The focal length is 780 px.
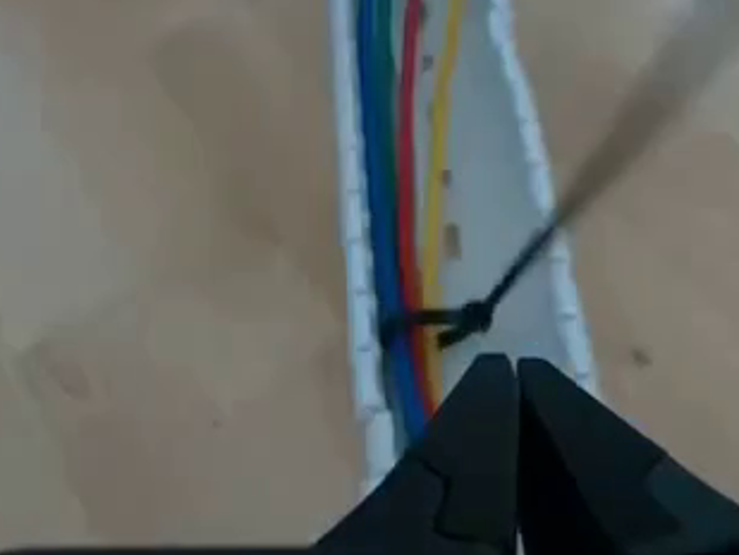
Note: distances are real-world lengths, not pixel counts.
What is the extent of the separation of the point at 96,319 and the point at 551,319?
0.14 m

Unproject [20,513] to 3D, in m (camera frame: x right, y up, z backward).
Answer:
(-0.098, -0.066, -0.228)

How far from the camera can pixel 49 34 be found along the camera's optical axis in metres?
0.32

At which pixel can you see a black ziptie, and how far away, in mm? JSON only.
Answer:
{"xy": [477, 316], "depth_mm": 231}

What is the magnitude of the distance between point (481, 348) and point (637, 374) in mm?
44

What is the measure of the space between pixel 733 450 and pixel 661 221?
7.3 centimetres

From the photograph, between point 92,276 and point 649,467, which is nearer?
point 649,467

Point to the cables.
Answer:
(405, 185)

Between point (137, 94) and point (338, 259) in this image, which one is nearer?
point (338, 259)

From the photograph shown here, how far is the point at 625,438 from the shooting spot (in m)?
0.08

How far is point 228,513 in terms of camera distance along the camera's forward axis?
0.22m

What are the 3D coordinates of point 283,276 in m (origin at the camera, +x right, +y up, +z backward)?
(-0.027, 0.000, -0.250)

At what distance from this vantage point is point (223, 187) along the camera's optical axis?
27.1 cm

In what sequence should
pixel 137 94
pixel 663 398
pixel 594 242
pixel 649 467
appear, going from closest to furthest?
pixel 649 467, pixel 663 398, pixel 594 242, pixel 137 94

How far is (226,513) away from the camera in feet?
0.71

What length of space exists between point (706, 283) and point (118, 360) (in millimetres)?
178

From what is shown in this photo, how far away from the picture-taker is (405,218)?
0.25m

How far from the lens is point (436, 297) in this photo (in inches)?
9.34

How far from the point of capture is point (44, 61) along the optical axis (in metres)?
0.32
